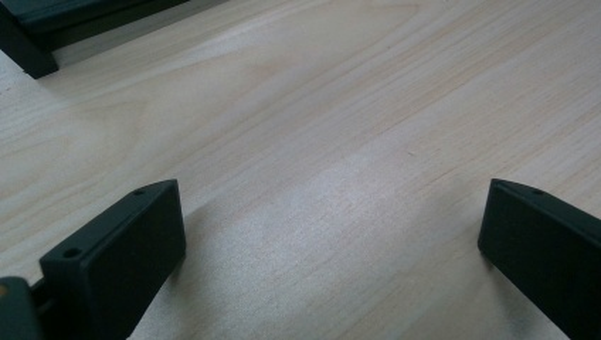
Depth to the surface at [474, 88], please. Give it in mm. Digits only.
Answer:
166
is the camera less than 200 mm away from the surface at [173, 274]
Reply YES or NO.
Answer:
YES.
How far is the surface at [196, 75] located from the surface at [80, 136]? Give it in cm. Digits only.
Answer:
6.7
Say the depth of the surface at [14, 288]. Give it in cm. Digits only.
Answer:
5.5
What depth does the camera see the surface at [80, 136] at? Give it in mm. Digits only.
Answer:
156
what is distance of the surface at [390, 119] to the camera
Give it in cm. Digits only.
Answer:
15.8
